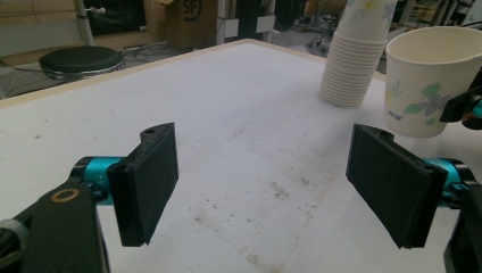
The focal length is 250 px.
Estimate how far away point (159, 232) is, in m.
0.183
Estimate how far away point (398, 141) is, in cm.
31.9
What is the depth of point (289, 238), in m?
0.189
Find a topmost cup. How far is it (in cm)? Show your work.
Location: (365, 21)
Edges: (343, 13), (390, 22)
Size in pixels = sqrt((390 - 343)**2 + (22 - 13)**2) = 48 px
True size ~ 6.0 cm
Depth = focal length * true size / size in pixels = 250 * 6.0 / 48 = 31.2 cm
